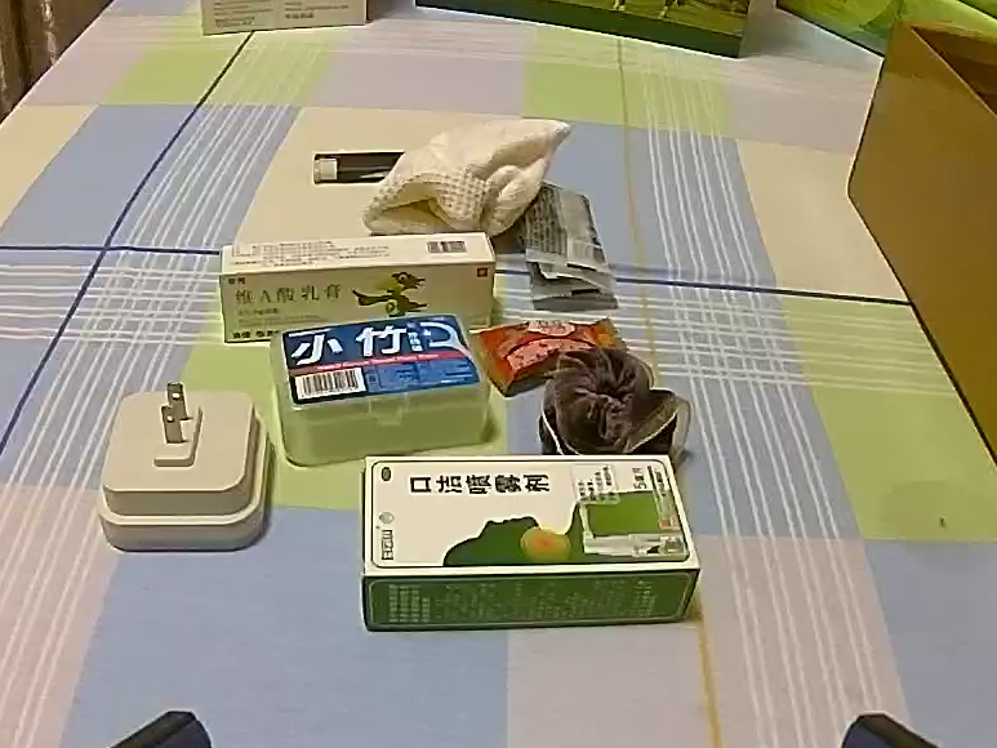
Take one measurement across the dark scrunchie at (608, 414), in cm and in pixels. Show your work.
Physical size: about 5.9 cm
Opposite edges: (542, 396), (686, 403)
Size in pixels = sqrt((686 - 542)^2 + (403 - 396)^2) = 144 px
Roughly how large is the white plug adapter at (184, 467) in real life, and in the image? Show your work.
Physical size: about 6.1 cm
Opposite edges: (184, 387), (184, 551)
Size in pixels = 551 - 387 = 164 px
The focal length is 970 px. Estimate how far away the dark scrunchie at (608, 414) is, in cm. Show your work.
Depth = focal length * physical size / size in pixels = 970 * 5.9 / 144 = 39.7 cm
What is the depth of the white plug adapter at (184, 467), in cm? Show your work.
Depth = focal length * physical size / size in pixels = 970 * 6.1 / 164 = 36.1 cm
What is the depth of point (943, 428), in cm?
44.9
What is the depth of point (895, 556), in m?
0.387
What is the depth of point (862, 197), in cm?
57.0
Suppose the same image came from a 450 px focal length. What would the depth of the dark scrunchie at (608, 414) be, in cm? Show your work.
Depth = focal length * physical size / size in pixels = 450 * 5.9 / 144 = 18.4 cm
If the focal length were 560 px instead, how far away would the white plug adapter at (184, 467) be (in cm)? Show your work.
Depth = focal length * physical size / size in pixels = 560 * 6.1 / 164 = 20.8 cm
